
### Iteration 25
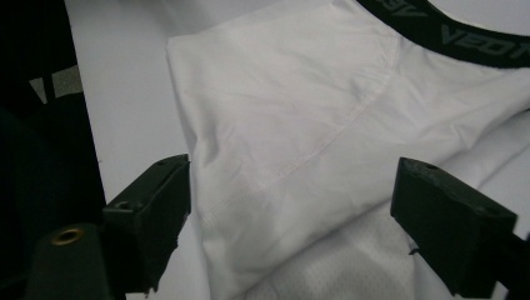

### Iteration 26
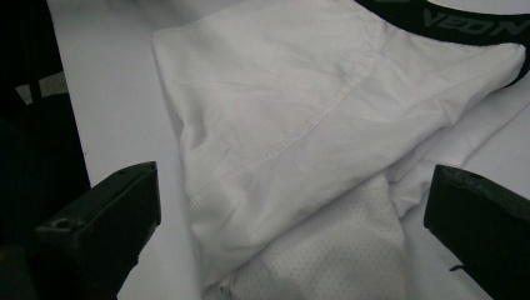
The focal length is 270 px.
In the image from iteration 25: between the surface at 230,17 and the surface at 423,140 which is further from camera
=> The surface at 230,17
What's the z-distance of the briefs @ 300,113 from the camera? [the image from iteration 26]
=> 17.8 cm
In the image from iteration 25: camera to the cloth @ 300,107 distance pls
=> 19.0 cm
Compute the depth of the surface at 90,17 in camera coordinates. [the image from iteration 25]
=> 30.0 cm
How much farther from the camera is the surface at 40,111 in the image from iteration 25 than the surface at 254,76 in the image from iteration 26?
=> 11.4 cm
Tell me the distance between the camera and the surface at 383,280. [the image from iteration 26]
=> 11.8 cm
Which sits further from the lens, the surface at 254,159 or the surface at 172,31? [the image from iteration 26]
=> The surface at 172,31
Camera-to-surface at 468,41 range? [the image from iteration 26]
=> 17.1 cm
